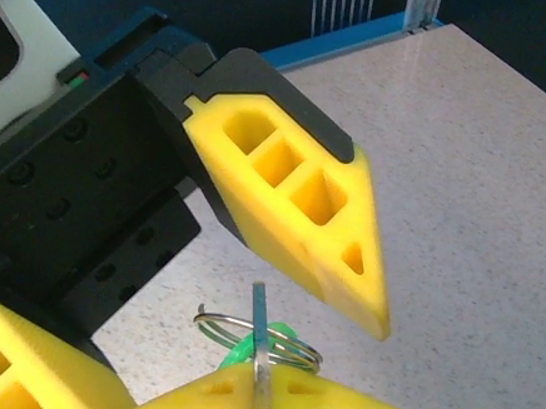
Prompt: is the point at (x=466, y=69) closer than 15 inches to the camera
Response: Nope

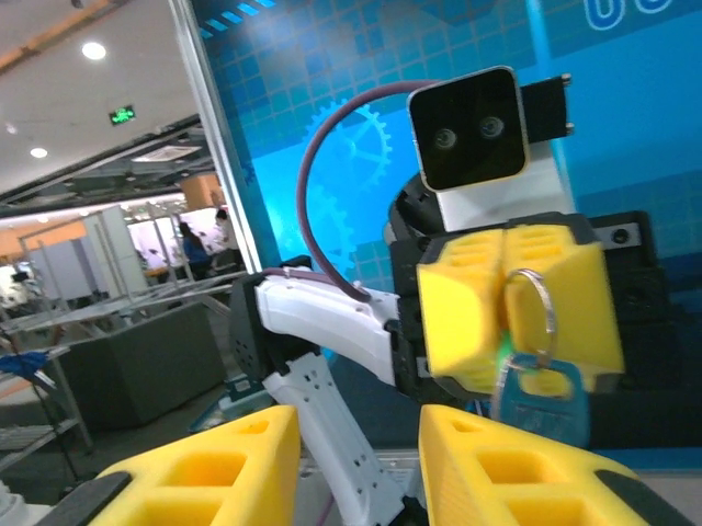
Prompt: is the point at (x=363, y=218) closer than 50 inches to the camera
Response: Yep

